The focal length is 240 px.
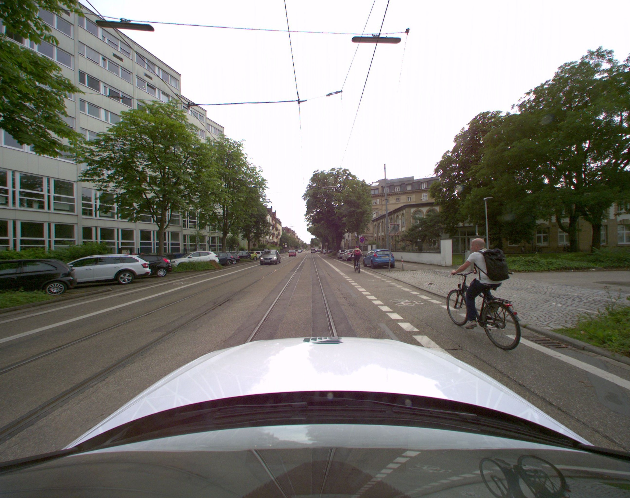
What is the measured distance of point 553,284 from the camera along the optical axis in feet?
28.1

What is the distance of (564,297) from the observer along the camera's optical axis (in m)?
6.62

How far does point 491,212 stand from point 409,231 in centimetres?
918

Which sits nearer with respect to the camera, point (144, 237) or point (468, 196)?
point (468, 196)

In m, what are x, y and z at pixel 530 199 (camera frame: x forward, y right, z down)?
(15.28, 13.68, -3.09)

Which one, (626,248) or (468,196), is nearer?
(626,248)

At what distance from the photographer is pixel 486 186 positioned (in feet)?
72.9

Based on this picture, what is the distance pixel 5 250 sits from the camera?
16651mm

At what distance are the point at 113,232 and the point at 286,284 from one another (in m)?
25.7

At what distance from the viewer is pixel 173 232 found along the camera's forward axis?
102 ft

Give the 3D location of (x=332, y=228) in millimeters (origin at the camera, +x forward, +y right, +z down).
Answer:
(45421, 2527, -3548)

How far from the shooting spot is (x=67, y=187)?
2211 centimetres

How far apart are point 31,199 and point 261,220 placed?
994 inches

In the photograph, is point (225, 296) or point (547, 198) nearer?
point (225, 296)

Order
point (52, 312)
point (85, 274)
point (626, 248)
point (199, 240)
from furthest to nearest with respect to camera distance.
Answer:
1. point (199, 240)
2. point (626, 248)
3. point (85, 274)
4. point (52, 312)

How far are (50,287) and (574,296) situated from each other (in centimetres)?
1728

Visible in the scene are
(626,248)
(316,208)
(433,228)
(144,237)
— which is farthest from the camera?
(316,208)

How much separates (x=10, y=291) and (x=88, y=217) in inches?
844

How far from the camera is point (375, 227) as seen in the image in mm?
56070

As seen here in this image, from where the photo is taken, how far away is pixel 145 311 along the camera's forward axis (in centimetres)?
609

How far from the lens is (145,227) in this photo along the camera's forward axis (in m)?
27.9

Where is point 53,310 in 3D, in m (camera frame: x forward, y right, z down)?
(6.61, -7.44, 1.75)

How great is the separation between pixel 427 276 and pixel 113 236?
100 ft
